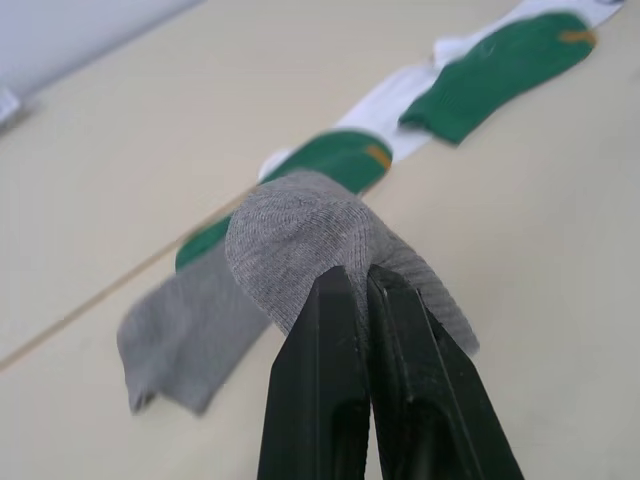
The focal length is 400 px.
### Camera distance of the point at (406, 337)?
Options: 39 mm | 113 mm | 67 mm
67 mm

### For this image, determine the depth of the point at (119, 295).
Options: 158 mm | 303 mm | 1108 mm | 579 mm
303 mm

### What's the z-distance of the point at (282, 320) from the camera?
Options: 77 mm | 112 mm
112 mm

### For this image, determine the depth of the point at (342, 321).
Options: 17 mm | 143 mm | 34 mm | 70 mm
70 mm

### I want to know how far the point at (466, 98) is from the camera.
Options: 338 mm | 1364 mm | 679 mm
338 mm

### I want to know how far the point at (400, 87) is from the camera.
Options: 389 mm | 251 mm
389 mm

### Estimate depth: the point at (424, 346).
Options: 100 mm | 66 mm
66 mm

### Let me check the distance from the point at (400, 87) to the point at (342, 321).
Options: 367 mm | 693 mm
367 mm

